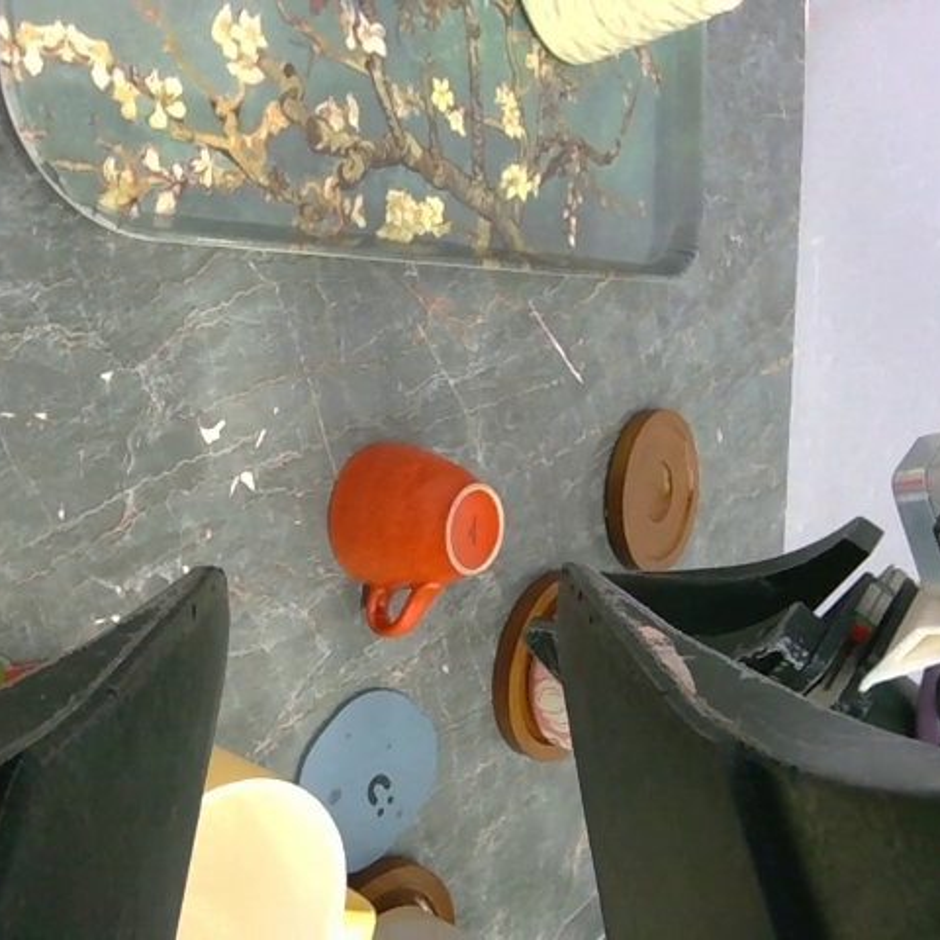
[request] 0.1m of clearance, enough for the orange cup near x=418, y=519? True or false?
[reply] True
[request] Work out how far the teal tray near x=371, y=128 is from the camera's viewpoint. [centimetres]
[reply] The range from the camera to the teal tray near x=371, y=128 is 35.5cm.
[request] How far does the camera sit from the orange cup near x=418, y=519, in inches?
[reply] The distance between the lens and the orange cup near x=418, y=519 is 13.4in.
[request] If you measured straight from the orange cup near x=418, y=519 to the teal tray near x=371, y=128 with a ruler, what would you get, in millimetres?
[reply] Taking depth into account, the orange cup near x=418, y=519 and the teal tray near x=371, y=128 are 166mm apart.
